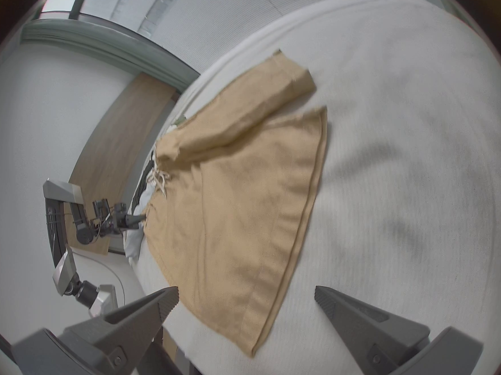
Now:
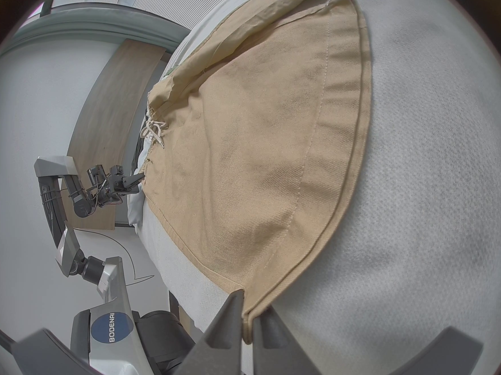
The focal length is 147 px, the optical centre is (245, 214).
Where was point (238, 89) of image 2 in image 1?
[226, 188]
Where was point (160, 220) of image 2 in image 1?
[160, 265]
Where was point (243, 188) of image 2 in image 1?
[224, 268]
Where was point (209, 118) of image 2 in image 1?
[205, 203]
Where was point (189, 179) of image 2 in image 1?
[188, 241]
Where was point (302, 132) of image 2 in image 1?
[259, 243]
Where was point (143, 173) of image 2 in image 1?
[144, 215]
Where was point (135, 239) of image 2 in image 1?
[126, 268]
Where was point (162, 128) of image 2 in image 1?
[166, 180]
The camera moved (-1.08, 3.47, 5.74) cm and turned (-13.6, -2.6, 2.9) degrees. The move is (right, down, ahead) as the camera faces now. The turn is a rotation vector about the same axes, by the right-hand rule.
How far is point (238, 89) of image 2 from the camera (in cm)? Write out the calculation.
Match in image 1: (226, 188)
Lens distortion: too large to triangulate
Depth by eye ≈ 9.8 cm
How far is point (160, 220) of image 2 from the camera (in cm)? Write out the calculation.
Match in image 1: (160, 265)
Lens distortion: too large to triangulate
Depth by eye ≈ 22.3 cm
